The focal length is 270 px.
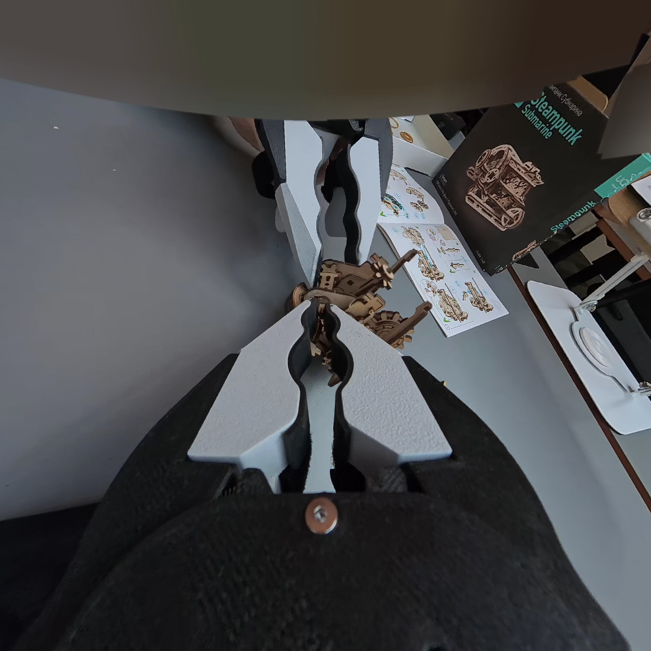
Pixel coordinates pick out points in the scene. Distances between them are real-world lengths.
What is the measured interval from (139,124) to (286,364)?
0.274 m

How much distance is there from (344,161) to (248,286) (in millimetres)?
108

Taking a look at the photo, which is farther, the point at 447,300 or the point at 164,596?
the point at 447,300

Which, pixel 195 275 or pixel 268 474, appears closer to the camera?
pixel 268 474

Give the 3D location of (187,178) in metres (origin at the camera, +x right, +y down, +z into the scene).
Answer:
(-0.115, -0.122, 0.227)

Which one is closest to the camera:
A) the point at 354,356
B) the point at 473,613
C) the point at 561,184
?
the point at 473,613

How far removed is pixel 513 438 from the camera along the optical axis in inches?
9.66

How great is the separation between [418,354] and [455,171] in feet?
1.077

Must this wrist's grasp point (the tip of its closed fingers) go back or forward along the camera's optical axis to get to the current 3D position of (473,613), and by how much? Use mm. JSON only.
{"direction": "back", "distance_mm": 114}

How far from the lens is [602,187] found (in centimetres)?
27.1

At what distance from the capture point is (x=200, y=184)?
230 millimetres

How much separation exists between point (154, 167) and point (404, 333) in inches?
9.09

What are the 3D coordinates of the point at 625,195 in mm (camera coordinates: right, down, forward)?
(353, -153, 322)

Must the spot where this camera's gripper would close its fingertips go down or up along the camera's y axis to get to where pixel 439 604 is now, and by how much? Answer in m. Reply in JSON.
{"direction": "down", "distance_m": 0.054}

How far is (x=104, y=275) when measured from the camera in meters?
0.162

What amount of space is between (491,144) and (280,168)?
1.169 feet

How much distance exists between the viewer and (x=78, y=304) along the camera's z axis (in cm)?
14.9

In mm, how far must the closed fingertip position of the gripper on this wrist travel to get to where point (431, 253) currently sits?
237

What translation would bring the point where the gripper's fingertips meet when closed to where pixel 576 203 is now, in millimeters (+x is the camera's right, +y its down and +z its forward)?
(266, -115, 134)

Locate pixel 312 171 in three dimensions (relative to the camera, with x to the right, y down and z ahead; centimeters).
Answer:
(-0.8, -9.4, 16.7)

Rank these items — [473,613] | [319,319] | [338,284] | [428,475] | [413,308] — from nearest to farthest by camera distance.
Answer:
[473,613] → [428,475] → [319,319] → [338,284] → [413,308]

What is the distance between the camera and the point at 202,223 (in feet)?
0.692

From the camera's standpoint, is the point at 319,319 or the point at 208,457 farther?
the point at 319,319

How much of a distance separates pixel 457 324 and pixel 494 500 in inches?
10.27

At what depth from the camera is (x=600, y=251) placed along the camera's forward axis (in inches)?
118.56

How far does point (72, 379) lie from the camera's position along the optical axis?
13.3cm

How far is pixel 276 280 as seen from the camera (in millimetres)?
216
